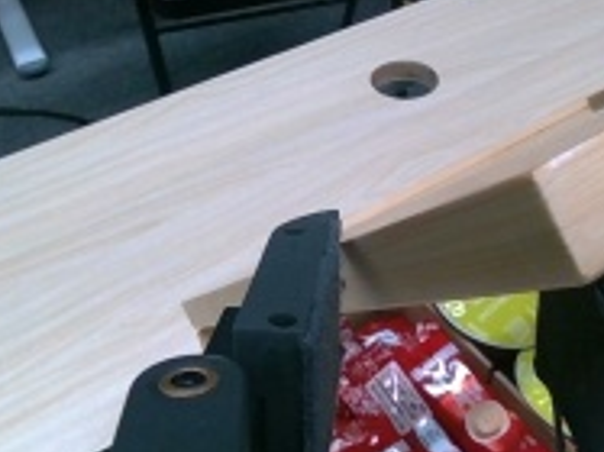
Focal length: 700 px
How far does the camera sit from pixel (524, 389)? Answer in a sentence.
Answer:
Pixel (524, 389) sits about 241 millimeters away.
How far does the camera sit from pixel (266, 321)? Answer in a sentence.
Answer:
I'd say 78 millimeters.
Which is further off, pixel (130, 217) or pixel (95, 108)? Answer in a sentence.
Answer:
It's pixel (95, 108).
Give the 3D distance separating pixel (130, 217) and pixel (240, 211). Answer in a sentence.
Answer:
They're about 65 millimeters apart.
